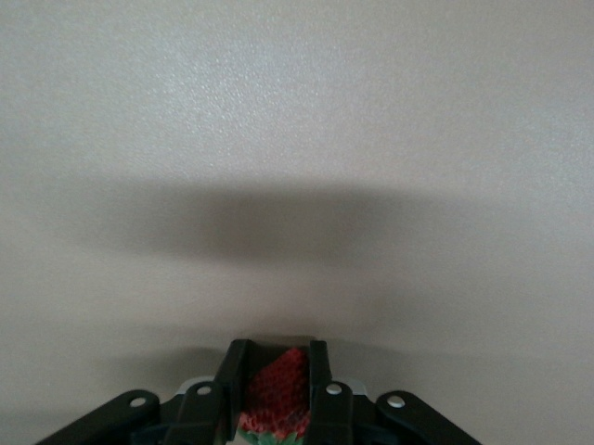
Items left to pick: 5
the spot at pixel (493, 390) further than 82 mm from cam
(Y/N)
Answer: Y
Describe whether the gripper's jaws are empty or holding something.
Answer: The jaws are holding a red strawberry-like object.
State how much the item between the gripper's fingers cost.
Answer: I can't tell from the photo how much it cost.
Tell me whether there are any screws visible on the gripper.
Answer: Yes, there are silver screws visible on the gripper.
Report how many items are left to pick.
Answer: 5 items
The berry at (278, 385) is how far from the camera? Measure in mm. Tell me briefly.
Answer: Looks like 139 mm.
